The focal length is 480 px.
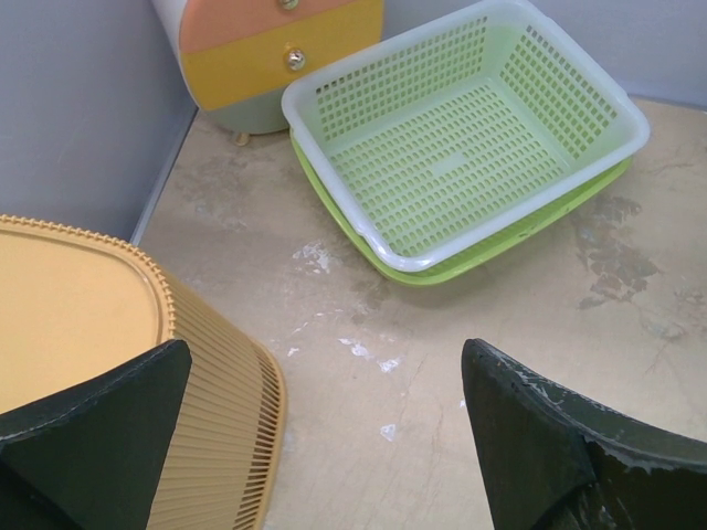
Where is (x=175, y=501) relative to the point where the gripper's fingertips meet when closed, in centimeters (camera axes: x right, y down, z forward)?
(-9.3, 10.9, 11.7)

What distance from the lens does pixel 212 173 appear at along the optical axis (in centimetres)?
61.2

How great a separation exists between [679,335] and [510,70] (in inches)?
15.44

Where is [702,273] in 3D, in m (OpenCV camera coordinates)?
(0.423, 0.010, 0.574)

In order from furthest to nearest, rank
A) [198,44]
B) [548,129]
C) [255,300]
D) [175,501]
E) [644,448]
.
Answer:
[548,129]
[255,300]
[198,44]
[175,501]
[644,448]

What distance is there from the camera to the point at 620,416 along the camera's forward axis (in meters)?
0.09

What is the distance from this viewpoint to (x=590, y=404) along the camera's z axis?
93 millimetres

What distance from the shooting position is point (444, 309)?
21.62 inches

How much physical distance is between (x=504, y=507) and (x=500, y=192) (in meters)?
0.53

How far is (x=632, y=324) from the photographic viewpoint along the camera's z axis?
54.7 cm

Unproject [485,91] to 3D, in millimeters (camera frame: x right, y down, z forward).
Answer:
(184, -242, 665)

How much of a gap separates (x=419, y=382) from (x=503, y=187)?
0.27m

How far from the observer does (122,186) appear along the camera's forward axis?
22.68 inches

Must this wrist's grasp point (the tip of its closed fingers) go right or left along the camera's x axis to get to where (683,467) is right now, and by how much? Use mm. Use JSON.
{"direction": "right", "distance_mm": 45}

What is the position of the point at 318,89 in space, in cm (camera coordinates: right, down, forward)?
(-4.0, -20.0, 54.7)

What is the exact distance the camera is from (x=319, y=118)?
57.3cm

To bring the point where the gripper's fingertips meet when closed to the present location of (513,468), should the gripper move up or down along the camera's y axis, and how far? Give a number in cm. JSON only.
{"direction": "down", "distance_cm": 1.9}

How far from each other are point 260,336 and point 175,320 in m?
0.31

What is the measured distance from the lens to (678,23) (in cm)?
59.9

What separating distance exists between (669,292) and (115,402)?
2.072ft

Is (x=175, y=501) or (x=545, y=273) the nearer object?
(x=175, y=501)

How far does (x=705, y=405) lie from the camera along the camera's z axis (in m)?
0.51

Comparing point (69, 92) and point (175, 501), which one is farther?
point (69, 92)

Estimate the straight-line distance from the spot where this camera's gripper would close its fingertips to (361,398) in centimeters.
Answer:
37.9

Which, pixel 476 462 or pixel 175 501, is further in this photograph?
pixel 476 462

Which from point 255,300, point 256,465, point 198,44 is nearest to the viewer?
point 256,465

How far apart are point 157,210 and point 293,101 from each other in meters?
0.22
